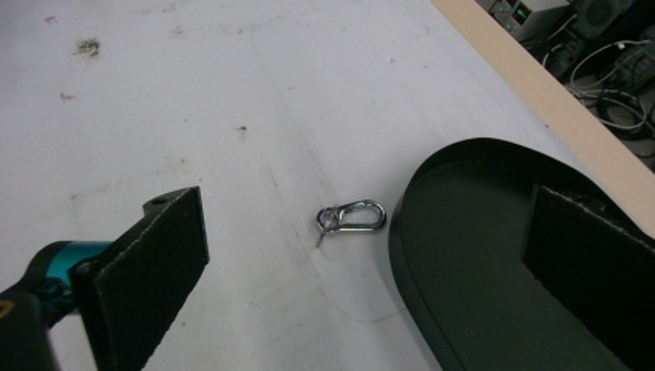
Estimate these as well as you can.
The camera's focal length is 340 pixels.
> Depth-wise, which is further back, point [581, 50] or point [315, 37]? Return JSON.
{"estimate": "point [581, 50]"}
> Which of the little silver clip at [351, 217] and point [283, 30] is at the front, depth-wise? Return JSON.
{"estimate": "little silver clip at [351, 217]"}
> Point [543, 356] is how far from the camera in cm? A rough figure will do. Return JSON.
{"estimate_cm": 20}
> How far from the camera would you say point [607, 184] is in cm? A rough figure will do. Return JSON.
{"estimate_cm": 27}
